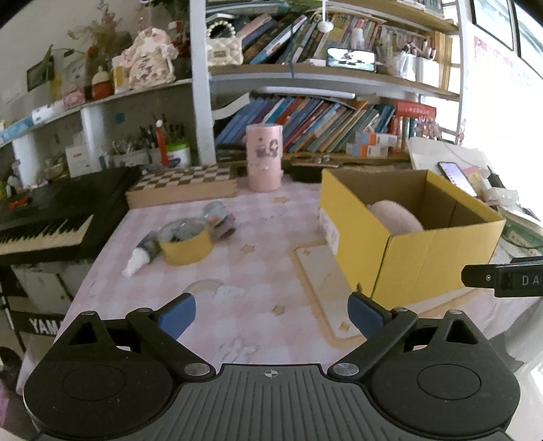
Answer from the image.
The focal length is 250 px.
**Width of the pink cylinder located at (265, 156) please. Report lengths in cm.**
About 8.7 centimeters across.

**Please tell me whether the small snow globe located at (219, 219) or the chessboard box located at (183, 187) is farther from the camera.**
the chessboard box

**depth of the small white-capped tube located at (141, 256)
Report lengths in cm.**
Depth: 37.3 centimeters.

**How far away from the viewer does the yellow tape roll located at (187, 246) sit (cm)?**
Roughly 38.2 centimeters.

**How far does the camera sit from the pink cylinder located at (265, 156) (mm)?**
I'd say 588 millimeters.

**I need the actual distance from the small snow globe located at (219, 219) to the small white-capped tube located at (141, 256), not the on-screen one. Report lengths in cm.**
I'd say 14.8 centimeters.

